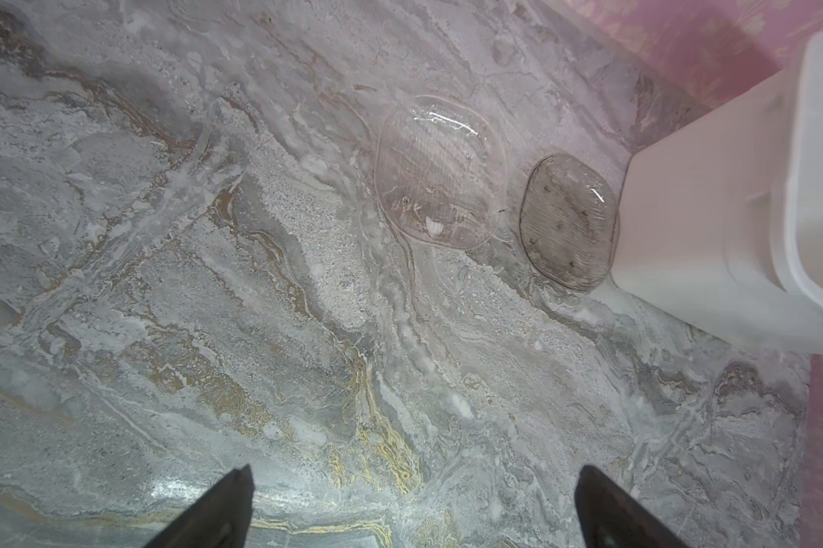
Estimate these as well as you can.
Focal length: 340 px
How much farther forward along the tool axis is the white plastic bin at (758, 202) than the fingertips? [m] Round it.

0.22

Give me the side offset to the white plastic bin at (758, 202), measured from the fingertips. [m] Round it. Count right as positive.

0.29

